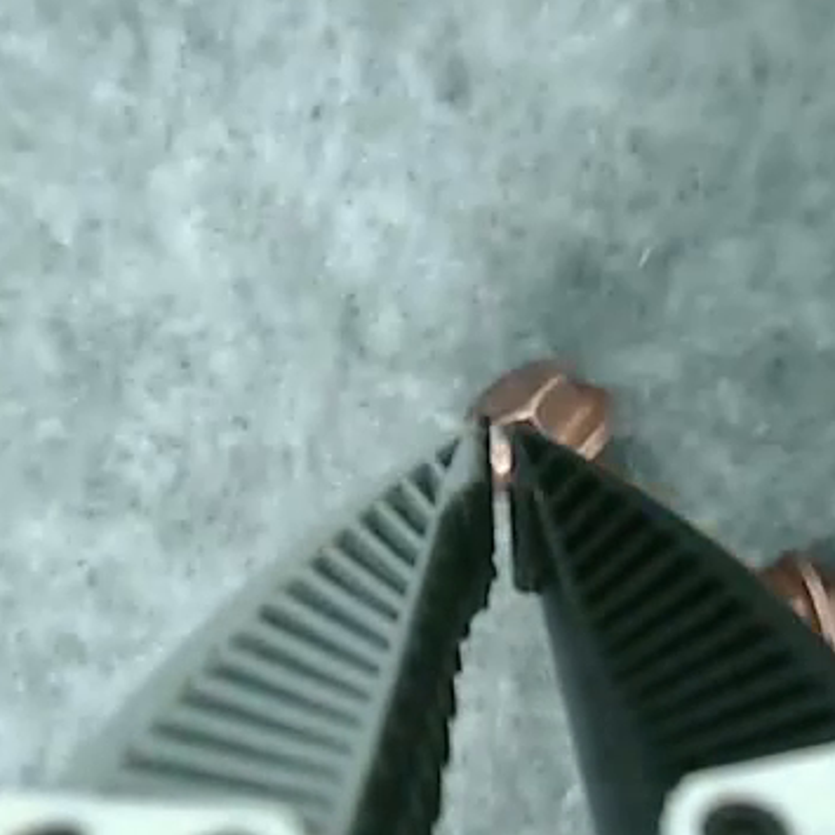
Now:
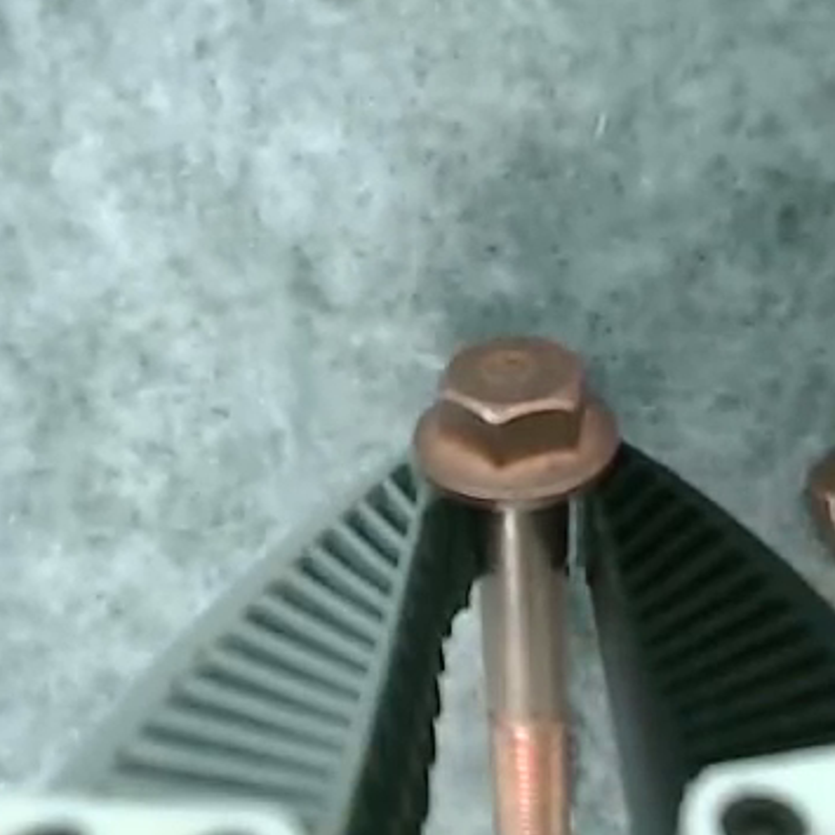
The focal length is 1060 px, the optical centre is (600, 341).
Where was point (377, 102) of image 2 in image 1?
[458, 194]
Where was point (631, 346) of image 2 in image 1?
[620, 443]
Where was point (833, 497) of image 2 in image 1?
hidden
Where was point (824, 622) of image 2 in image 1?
on the gripper
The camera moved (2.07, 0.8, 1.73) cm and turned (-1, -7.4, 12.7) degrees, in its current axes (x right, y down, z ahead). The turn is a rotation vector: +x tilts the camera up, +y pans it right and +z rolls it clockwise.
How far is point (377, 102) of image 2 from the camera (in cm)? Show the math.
In image 1: (458, 194)
Lens distortion: small
Without the rotation = (458, 194) rotated by (1, 7.4, -12.7) degrees = (564, 196)
Disparity in x = 564 - 377 = 187 px
Pixels from centre = 564 - 600 = -36 px
Depth = (focal length * move right - pixels from centre * move ahead) / disparity = (1060 * 2.07 - (-36) * 1.73) / 187 = (2194.2 - (-62.28)) / 187 = 2256.48 / 187 = 12.1 cm
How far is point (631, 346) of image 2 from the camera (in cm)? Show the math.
In image 1: (620, 443)
Lens distortion: small
Without the rotation = (620, 443) rotated by (1, 7.4, -12.7) degrees = (777, 403)
Disparity in x = 777 - 631 = 146 px
Pixels from centre = 777 - 600 = 177 px
Depth = (focal length * move right - pixels from centre * move ahead) / disparity = (1060 * 2.07 - 177 * 1.73) / 146 = (2194.2 - 306.21) / 146 = 1887.99 / 146 = 12.9 cm
